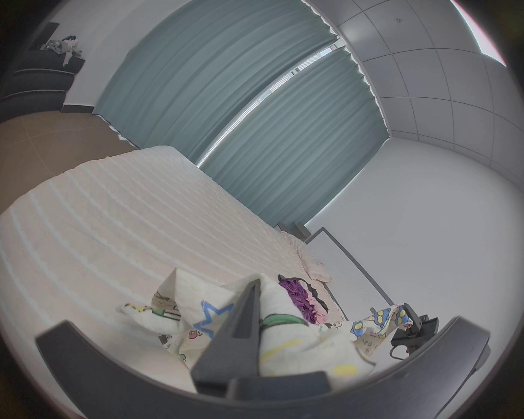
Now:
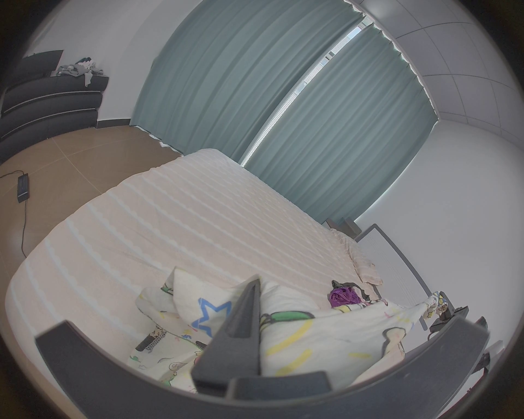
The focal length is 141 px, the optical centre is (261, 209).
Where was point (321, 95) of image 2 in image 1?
[279, 107]
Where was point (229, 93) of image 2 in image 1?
[194, 94]
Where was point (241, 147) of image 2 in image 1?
[198, 148]
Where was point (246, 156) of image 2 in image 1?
[202, 157]
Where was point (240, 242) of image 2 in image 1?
[184, 232]
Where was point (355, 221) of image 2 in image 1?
[305, 225]
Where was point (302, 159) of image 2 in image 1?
[256, 164]
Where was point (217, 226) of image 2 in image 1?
[163, 215]
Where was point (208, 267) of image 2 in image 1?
[150, 248]
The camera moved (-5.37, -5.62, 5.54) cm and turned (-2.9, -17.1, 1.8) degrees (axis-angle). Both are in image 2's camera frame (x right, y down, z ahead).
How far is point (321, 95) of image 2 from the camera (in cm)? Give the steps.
Match in image 1: (279, 107)
Lens distortion: too large to triangulate
Depth by eye ~ 112.4 cm
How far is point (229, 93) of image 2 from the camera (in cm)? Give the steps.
Match in image 1: (194, 94)
Lens distortion: too large to triangulate
Depth by eye ~ 117.8 cm
